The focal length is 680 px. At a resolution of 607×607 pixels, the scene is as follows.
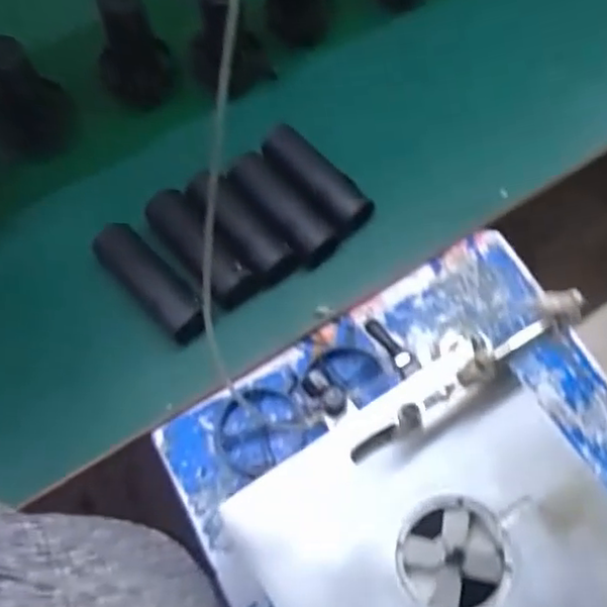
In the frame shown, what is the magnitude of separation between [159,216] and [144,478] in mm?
722

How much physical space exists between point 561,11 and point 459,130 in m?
0.247

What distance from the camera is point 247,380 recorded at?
816 millimetres

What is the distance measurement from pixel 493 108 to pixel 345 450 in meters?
0.757

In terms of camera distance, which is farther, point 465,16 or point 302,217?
point 465,16

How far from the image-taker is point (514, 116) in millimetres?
1159

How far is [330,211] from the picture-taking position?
835mm

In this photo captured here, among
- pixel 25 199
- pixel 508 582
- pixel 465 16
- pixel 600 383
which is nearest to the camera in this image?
pixel 508 582

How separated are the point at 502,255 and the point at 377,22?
420 millimetres

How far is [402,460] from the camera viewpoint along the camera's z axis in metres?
0.622

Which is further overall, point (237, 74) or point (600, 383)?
point (237, 74)

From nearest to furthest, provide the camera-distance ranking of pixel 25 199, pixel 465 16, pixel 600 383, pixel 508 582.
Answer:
pixel 508 582 < pixel 600 383 < pixel 25 199 < pixel 465 16

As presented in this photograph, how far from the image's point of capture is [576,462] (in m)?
0.612

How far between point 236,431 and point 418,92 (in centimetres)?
65.5

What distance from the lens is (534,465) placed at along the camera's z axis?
0.613 metres

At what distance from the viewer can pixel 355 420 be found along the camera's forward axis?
0.635 metres

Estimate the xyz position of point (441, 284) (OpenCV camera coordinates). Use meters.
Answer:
(0.177, -0.025, 0.860)

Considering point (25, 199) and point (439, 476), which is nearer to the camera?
point (439, 476)

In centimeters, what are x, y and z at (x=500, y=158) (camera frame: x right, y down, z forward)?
(36.0, -26.6, 122.1)

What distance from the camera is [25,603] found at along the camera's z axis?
371 millimetres

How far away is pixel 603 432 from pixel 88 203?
715 mm

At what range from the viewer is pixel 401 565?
594 millimetres

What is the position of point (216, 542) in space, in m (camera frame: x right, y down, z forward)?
(-0.093, 0.259, 0.751)
